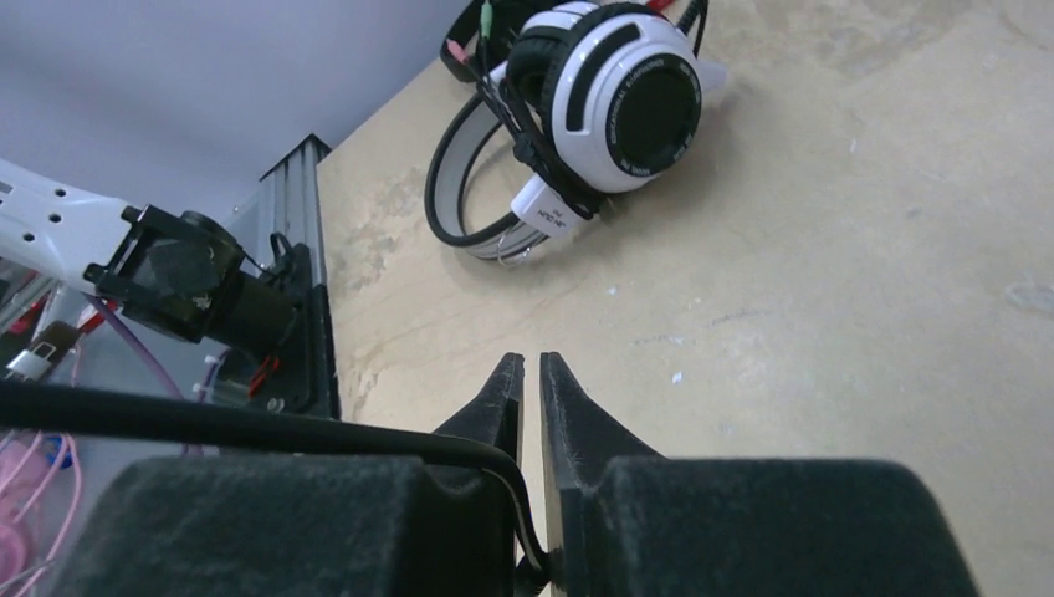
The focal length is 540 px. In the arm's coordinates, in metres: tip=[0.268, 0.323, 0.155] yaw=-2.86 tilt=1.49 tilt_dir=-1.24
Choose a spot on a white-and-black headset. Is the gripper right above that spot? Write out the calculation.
White-and-black headset: at (609, 75)
Going straight down, the gripper lands at: (696, 485)
Offset right in the image ≈ 0.016 m, ignoring height (the point only appears left of the landing spot because of the viewpoint)
Offset up in the image ≈ 0.183 m
Image right, in the arm's axes = (cos(yaw), sin(yaw)) = (cos(-2.86), sin(-2.86)) = (-0.961, -0.278)
Image up, in the arm's axes = (-sin(yaw), cos(yaw)) = (0.278, -0.961)
Move = offset right · image right + offset up · image up = 0.016 · (-0.961, -0.278) + 0.183 · (0.278, -0.961) = (0.035, -0.180) m
New position = tip + move = (0.268, 0.323) + (0.035, -0.180) = (0.303, 0.143) m
Distance to move = √(0.035² + (-0.180)²) = 0.183 m
Lined up (within 0.02 m)? 0.183 ≥ 0.02, so no
